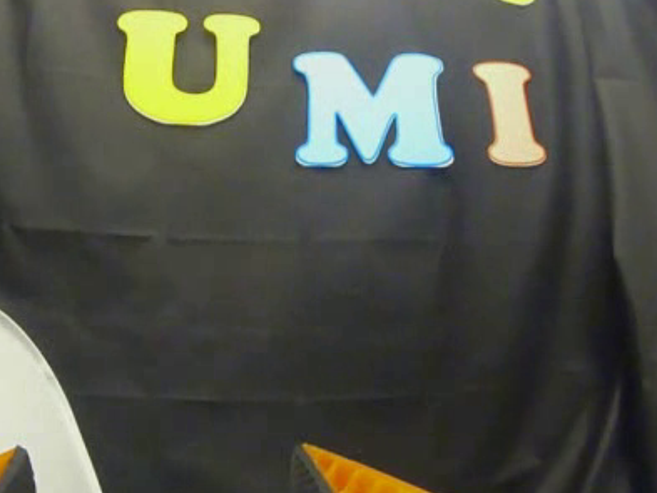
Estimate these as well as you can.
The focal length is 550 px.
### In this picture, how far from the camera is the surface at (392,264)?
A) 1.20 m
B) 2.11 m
A)

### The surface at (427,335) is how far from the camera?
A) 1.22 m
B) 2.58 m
A)

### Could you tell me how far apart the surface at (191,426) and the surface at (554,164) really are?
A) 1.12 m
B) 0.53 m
A)

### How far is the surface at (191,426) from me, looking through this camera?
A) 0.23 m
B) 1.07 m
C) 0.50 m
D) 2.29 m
B)

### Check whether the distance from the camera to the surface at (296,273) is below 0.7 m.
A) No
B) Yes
A)

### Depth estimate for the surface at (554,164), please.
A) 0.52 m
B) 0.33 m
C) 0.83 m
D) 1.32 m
D)

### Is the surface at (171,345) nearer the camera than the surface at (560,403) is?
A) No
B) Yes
B)

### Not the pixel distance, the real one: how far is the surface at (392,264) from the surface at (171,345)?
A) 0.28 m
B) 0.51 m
B)

